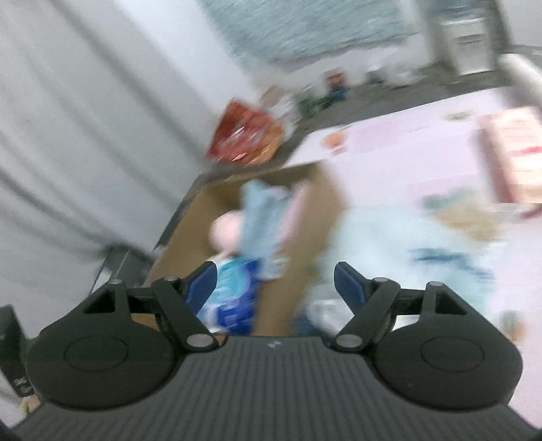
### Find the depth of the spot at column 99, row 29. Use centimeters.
109.1 cm

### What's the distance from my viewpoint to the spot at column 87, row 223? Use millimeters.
1173 mm

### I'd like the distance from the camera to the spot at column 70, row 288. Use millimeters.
1085 mm

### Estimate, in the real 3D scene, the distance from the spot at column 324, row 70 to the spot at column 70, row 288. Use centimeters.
215.7 cm

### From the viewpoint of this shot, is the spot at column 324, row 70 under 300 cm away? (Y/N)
Y

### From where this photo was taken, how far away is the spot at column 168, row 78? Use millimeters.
1447 mm

